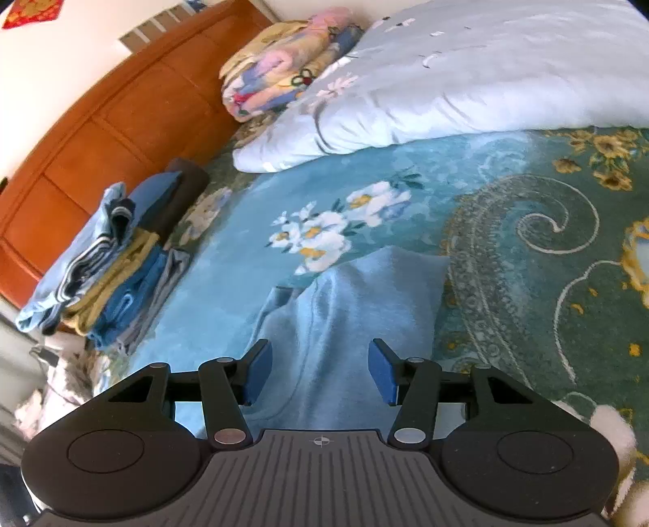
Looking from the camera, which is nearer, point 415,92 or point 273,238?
point 415,92

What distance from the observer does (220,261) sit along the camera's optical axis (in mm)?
522

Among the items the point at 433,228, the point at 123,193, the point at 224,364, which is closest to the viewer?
the point at 224,364

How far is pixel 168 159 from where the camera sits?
0.966 m

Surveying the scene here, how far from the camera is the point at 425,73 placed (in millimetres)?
385

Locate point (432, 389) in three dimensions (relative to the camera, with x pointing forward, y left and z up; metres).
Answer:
(0.075, -0.030, -0.030)

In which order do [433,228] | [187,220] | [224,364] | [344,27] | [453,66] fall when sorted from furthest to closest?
1. [344,27]
2. [187,220]
3. [453,66]
4. [433,228]
5. [224,364]

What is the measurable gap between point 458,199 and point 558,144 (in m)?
0.140

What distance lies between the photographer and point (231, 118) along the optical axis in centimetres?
111.7

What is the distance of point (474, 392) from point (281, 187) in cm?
52.9

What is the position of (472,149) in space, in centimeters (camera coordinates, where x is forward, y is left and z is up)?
(30.2, -17.7, 15.0)

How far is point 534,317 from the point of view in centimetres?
17.3

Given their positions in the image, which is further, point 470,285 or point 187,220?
point 187,220

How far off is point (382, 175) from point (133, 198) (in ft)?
2.539

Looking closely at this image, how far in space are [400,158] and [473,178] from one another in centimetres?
12.5

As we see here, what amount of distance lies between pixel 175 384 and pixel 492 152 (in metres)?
0.353

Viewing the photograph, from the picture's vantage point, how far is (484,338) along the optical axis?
0.190 metres

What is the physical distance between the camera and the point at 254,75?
883 millimetres

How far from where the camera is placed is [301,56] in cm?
81.4

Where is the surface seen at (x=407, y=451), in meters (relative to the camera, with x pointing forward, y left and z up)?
(0.052, -0.018, -0.035)

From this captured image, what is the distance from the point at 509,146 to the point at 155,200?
0.863 m

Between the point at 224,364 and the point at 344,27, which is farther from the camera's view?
the point at 344,27

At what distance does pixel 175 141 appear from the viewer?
3.191 ft
